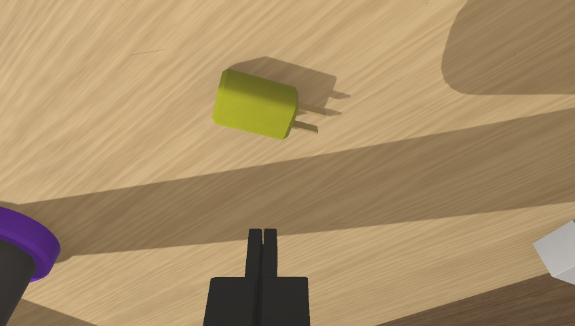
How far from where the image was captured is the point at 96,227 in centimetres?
29.7

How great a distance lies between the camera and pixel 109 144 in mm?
236

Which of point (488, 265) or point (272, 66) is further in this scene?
point (488, 265)

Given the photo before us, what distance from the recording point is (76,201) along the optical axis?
0.27 meters

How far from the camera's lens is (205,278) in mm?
354

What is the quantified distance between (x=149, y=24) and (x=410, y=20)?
132mm

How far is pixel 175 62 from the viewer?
7.74 inches

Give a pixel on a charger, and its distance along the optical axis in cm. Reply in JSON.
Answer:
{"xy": [260, 106], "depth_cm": 18.8}

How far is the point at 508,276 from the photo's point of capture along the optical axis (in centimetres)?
35.5

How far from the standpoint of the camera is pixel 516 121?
0.739 ft

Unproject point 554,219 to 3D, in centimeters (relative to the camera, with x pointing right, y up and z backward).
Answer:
(21.9, -4.6, -29.3)

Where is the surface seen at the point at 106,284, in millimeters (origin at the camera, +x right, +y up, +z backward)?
(-182, -122, -360)

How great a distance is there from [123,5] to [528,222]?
329 mm

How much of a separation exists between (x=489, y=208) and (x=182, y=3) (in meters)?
0.26

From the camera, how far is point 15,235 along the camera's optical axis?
27.4 cm

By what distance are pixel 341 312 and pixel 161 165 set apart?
27.4 centimetres

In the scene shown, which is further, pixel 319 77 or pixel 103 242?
pixel 103 242
